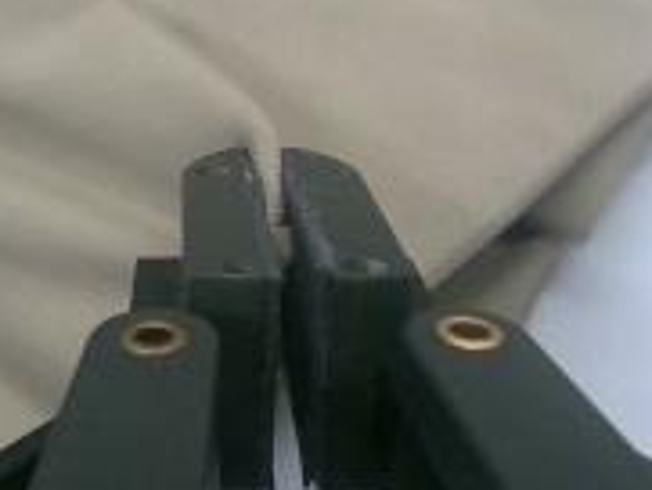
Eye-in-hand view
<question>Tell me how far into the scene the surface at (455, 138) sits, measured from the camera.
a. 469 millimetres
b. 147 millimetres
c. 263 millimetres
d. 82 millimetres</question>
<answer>b</answer>
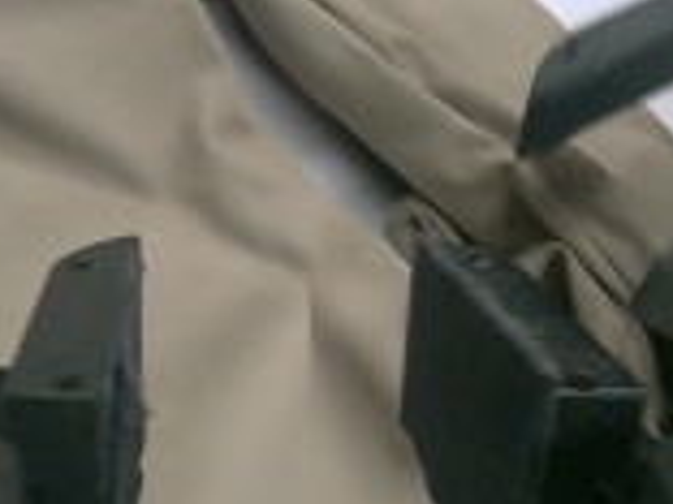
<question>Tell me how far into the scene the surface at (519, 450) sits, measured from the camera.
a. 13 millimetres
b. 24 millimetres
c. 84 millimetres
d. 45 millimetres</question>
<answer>c</answer>
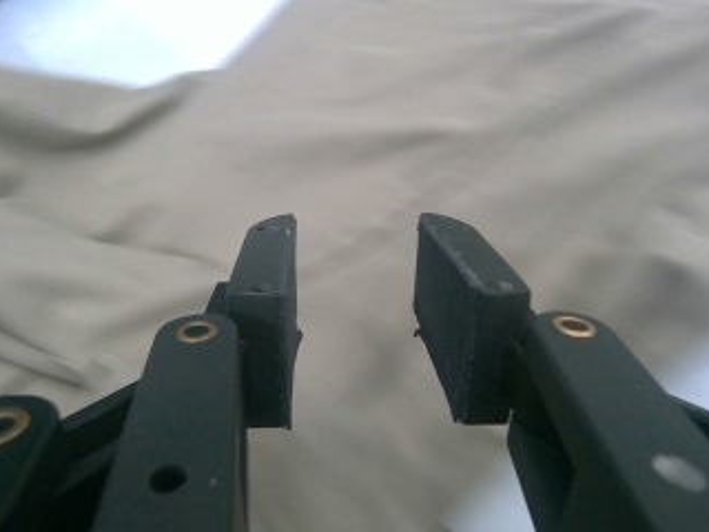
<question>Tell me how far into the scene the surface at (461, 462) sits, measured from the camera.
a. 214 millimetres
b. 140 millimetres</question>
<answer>b</answer>
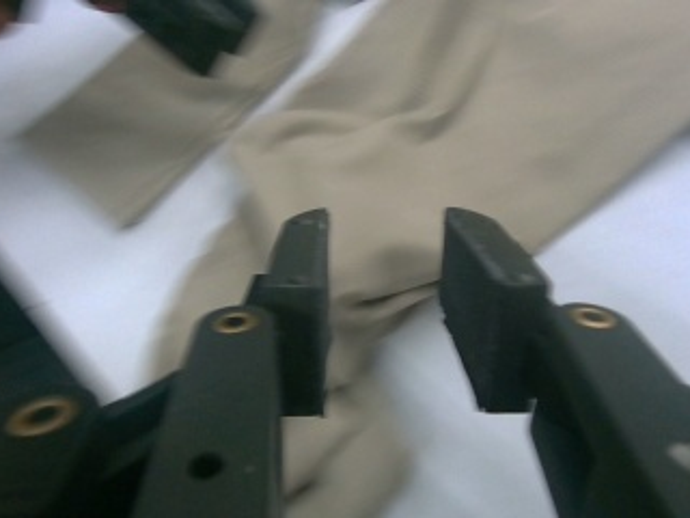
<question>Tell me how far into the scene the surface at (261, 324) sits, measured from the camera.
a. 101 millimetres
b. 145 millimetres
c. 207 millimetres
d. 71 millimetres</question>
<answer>d</answer>
